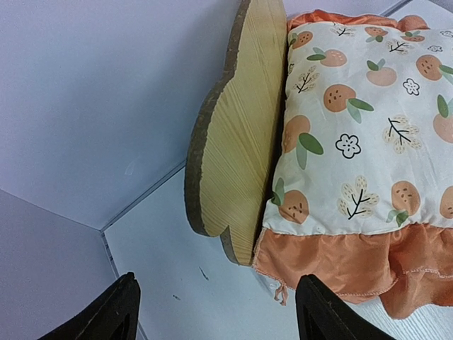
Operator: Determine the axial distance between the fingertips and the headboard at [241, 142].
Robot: ~0.090 m
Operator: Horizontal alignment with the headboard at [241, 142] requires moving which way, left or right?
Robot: Right
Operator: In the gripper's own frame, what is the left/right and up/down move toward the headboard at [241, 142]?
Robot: 0.014 m right / 0.033 m up
